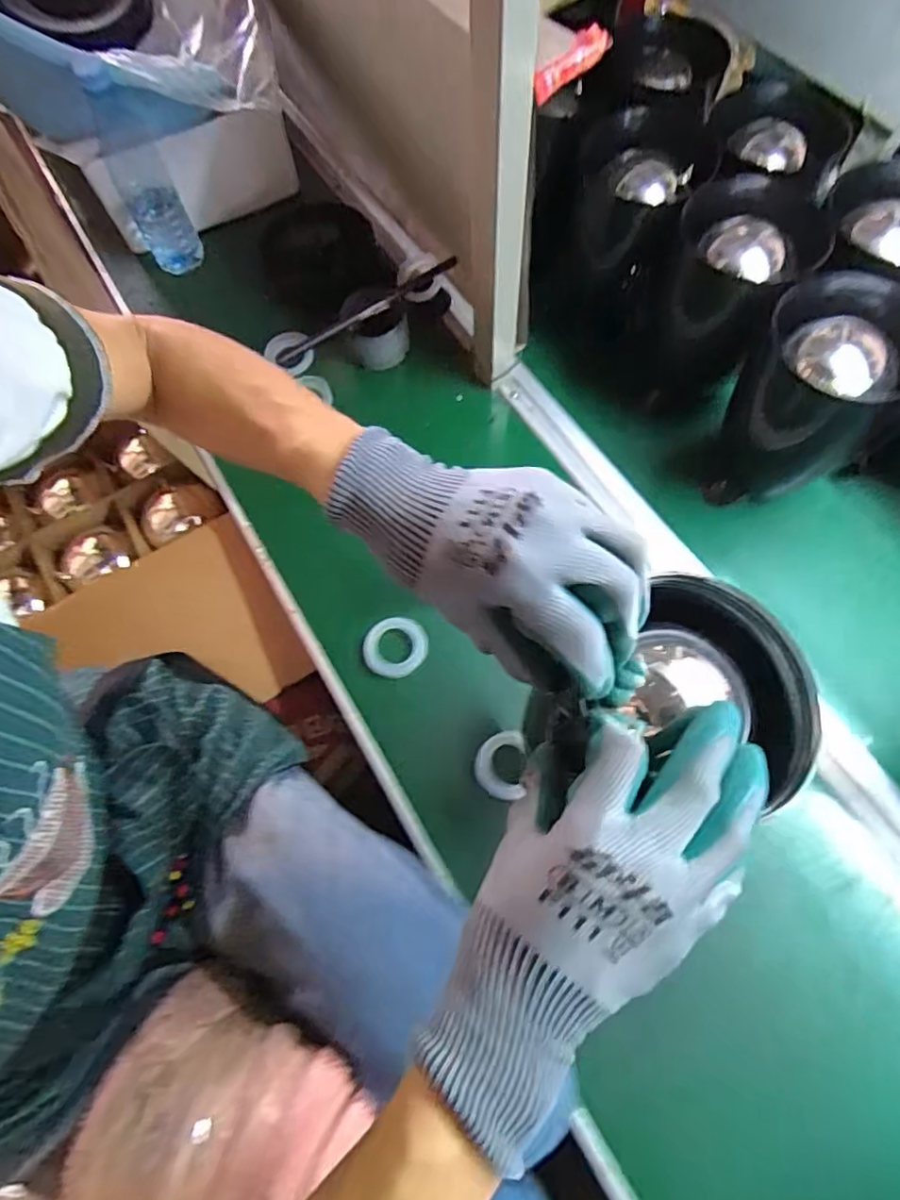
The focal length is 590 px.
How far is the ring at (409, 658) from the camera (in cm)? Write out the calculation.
Endpoints: (361, 648), (428, 648)
Physical span ≈ 6.5 cm
Apparent span = 428 - 361 = 67 px
Depth = focal length × physical span / apparent span = 590 × 6.5 / 67 = 57.2 cm
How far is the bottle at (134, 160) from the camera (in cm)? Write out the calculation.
Endpoints: (96, 68), (177, 277)
Physical span ≈ 26.0 cm
Apparent span = √((177 - 96)² + (277 - 68)²) = 224 px
Depth = focal length × physical span / apparent span = 590 × 26.0 / 224 = 68.5 cm
